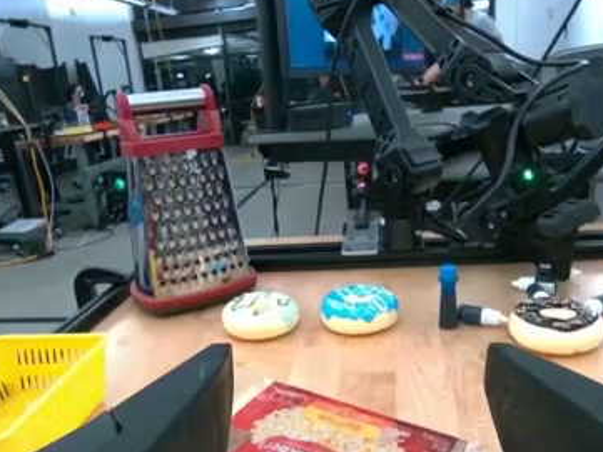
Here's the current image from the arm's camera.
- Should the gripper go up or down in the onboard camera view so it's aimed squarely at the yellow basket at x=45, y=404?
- down
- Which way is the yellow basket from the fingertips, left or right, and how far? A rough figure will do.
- left 19 centimetres
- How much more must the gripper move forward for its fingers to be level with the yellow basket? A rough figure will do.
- around 22 centimetres
